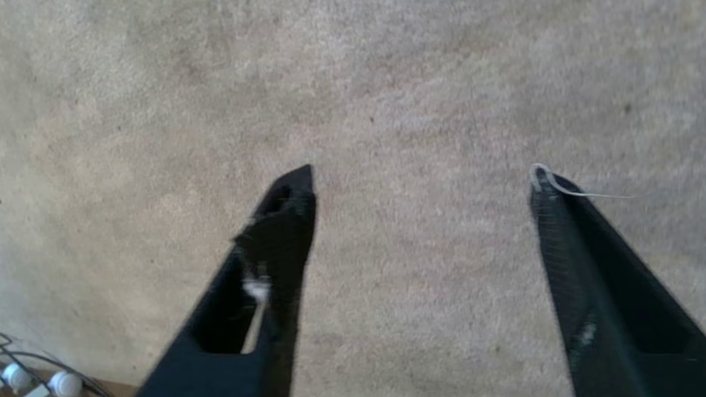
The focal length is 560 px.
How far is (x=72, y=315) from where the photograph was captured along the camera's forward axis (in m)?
0.857

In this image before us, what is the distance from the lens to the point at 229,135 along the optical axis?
0.475 metres

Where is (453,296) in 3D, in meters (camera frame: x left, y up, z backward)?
(-0.076, -0.074, -0.414)

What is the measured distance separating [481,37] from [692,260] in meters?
0.174

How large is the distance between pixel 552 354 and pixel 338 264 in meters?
0.185

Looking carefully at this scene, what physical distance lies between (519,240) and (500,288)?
0.147ft

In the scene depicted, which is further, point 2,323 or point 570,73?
point 2,323

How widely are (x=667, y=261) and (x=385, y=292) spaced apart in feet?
0.703

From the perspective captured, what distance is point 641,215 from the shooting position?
1.015ft

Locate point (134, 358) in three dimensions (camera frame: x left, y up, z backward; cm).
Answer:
(31.5, -23.2, -81.0)

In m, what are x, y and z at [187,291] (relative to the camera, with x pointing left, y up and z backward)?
(0.186, -0.106, -0.635)

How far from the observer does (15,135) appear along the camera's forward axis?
2.235ft

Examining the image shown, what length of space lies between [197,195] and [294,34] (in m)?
0.215

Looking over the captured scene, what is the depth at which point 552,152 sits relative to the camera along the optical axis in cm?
32.4

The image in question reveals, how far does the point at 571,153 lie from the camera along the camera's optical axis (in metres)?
0.317

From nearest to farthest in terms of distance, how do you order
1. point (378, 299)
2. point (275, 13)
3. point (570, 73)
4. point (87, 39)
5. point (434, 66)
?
point (570, 73) → point (434, 66) → point (275, 13) → point (378, 299) → point (87, 39)

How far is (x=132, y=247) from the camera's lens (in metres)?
0.656

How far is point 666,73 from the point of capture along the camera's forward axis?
0.273m

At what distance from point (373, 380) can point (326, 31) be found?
1.044ft

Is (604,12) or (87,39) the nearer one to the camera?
(604,12)

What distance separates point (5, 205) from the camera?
79.1 centimetres

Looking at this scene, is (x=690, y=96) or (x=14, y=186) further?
(x=14, y=186)

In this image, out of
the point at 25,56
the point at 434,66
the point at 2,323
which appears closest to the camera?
the point at 434,66
